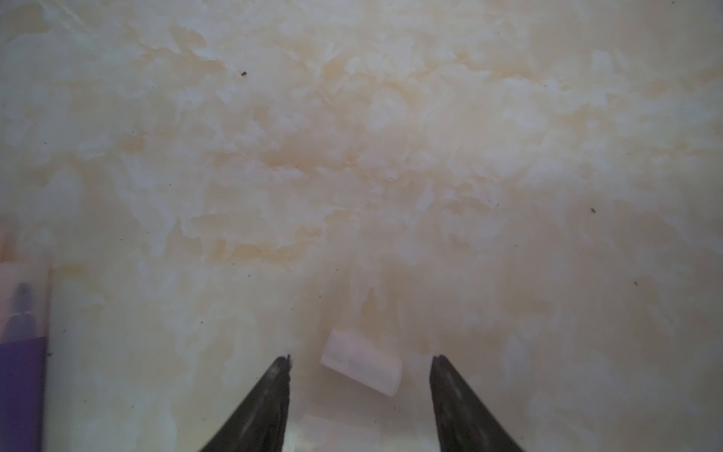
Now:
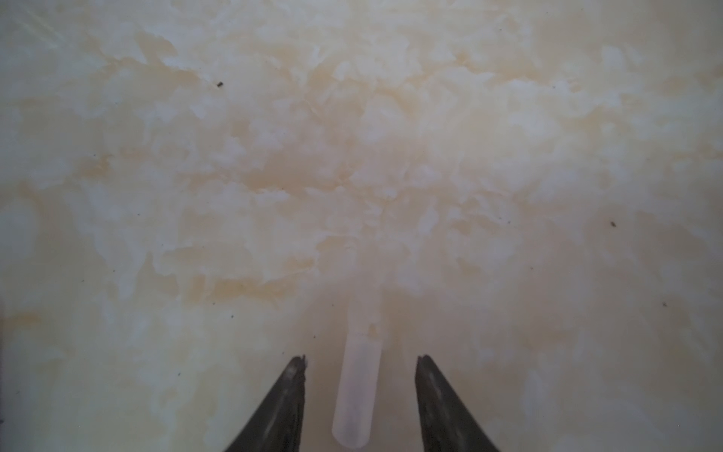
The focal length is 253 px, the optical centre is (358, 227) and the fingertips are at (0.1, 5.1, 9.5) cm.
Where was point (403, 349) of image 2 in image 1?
[398, 311]
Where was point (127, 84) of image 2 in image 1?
[162, 71]
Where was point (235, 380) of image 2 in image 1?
[250, 330]
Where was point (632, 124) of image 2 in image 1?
[616, 121]
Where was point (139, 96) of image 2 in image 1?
[172, 82]
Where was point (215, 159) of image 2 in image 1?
[238, 139]
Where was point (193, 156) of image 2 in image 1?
[218, 136]
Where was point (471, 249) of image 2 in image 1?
[463, 227]
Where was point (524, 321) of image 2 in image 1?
[508, 292]
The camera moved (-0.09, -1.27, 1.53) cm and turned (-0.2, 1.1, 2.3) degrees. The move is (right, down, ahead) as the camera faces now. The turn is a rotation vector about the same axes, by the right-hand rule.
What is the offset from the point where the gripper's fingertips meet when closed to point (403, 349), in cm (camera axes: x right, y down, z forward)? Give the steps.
Match in image 1: (398, 311)
Lens distortion: small
Corrected for the turn = (398, 311) rotated by (0.2, -1.1, -2.3) degrees = (396, 308)
Shift in y = 308 − 349 = -41 px
Pixels from centre = 308 − 227 = 81 px
Depth = (focal length × move down − pixels from centre × move ahead) ÷ shift = (253 × (-1.27) − 81 × 1.53) ÷ (-41) = (-321.31 − 123.93) ÷ (-41) = -445.24 ÷ (-41) = 10.9 cm
Right of the camera ≈ 1.9 cm
Down from the camera ≈ 4.9 cm
Offset = (right, down, depth) − fingertips = (1.9, 4.9, 10.9) − (0.1, 5.1, 9.5) = (1.8, -0.2, 1.4) cm
Between the fingers? maybe
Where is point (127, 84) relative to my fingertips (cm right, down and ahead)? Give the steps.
Match in image 1: (162, 71)
Lens distortion: small
Corrected for the turn = (162, 71) rotated by (0.2, -1.1, -2.3) degrees = (147, 76)
Shift in x = 147 − 127 = 20 px
Pixels from centre = 147 − 358 = -211 px
Depth = (focal length × move right − pixels from centre × move ahead) ÷ shift = (253 × (-0.09) − (-211) × 1.53) ÷ 20 = (-22.77 − (-322.83)) ÷ 20 = 300.06 ÷ 20 = 15.0 cm
Right of the camera ≈ -13.8 cm
Down from the camera ≈ -7.9 cm
Offset = (right, down, depth) − fingertips = (-13.8, -7.9, 15.0) − (0.1, 5.1, 9.5) = (-13.9, -13.0, 5.5) cm
Between the fingers? no
